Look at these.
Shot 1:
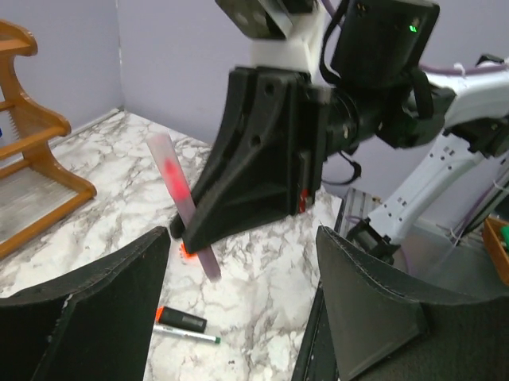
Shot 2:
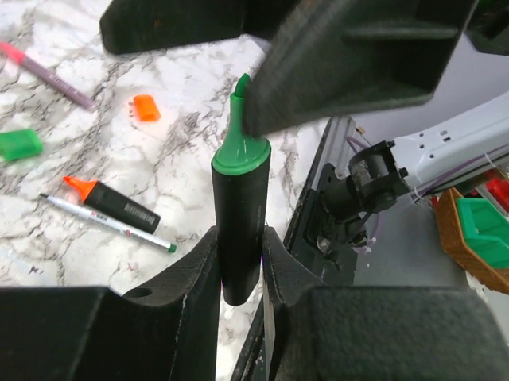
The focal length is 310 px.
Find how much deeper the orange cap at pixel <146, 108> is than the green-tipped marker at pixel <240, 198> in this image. Relative to the camera, the orange cap at pixel <146, 108> is deeper than the green-tipped marker at pixel <240, 198> by 286 mm.
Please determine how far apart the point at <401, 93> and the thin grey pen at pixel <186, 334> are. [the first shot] The distance separating the point at <401, 93> and the thin grey pen at pixel <186, 334> is roughly 440 mm.
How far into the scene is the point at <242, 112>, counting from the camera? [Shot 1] In camera coordinates, the point at <242, 112> has a depth of 209 mm.
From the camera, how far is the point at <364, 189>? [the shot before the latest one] The range from the camera to the point at <364, 189> is 882 mm.
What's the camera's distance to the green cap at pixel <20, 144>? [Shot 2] The camera sees the green cap at pixel <20, 144> at a depth of 282 mm.
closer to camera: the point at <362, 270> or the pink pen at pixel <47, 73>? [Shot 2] Of the two, the point at <362, 270> and the pink pen at pixel <47, 73>, the one nearest the camera is the pink pen at pixel <47, 73>.
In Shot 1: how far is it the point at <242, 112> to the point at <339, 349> Measured in 3D, the distance from the point at <242, 112> to the point at <339, 349> is 154 mm.
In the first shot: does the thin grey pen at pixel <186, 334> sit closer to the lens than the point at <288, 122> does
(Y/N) N
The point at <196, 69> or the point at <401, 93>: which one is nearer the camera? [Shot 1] Of the point at <196, 69> and the point at <401, 93>, nearest the camera position is the point at <401, 93>.
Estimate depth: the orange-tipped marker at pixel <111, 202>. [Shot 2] The orange-tipped marker at pixel <111, 202> is at a depth of 307 mm.
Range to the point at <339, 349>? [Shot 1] The distance from the camera to the point at <339, 349> is 110 mm.
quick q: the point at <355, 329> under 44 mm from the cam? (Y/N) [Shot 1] N
